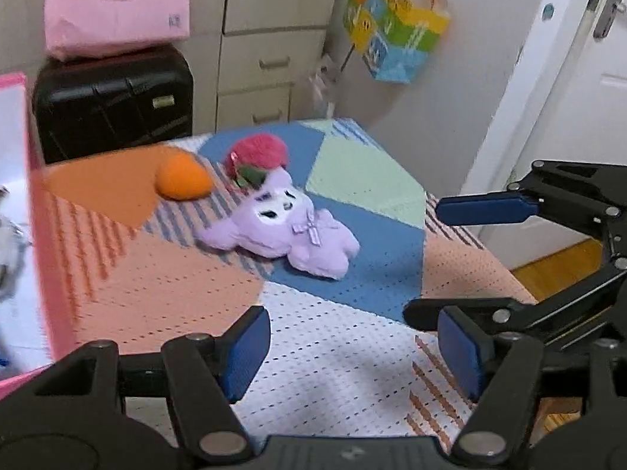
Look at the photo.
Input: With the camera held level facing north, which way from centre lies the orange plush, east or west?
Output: West.
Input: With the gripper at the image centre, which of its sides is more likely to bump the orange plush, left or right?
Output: Left.
